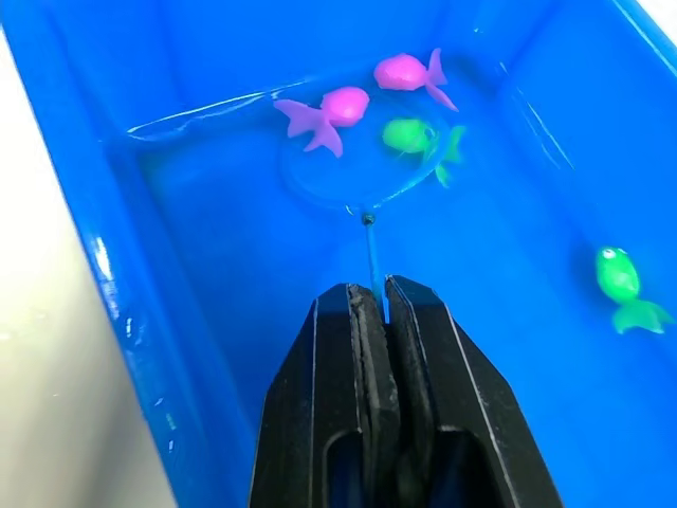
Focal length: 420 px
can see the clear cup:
No
green fish pixel:
<418, 135>
